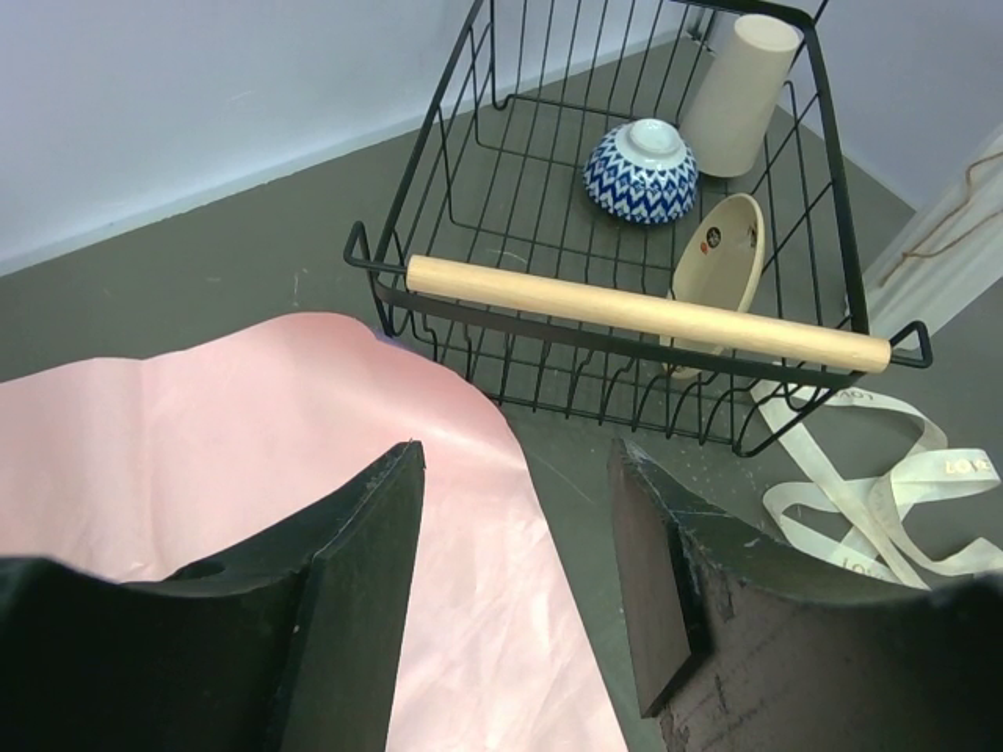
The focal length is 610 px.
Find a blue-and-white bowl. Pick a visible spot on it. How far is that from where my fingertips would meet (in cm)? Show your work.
Where the fingertips would meet: at (513, 456), depth ≈ 14.9 cm
Blue-and-white bowl: at (643, 165), depth ≈ 56.7 cm
Ahead = object depth - fingertip depth = 56.7 - 14.9 = 41.8 cm
Right of the fingertips ≈ 12.3 cm
Down from the fingertips ≈ -21.6 cm
Total distance = sqrt(ahead^2 + right^2 + down^2) = sqrt(41.8^2 + 12.3^2 + (-21.6)^2) = 48.6 cm
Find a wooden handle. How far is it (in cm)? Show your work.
Pixel: (444, 278)
Edges: (408, 271), (889, 357)
Size in pixels = sqrt((889 - 408)^2 + (357 - 271)^2) = 489 px
Real size ≈ 24.6 cm
Depth = focal length * real size / size in pixels = 610 * 24.6 / 489 = 30.7 cm
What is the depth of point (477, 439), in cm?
47.6
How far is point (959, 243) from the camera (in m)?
0.461
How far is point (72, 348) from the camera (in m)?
0.491
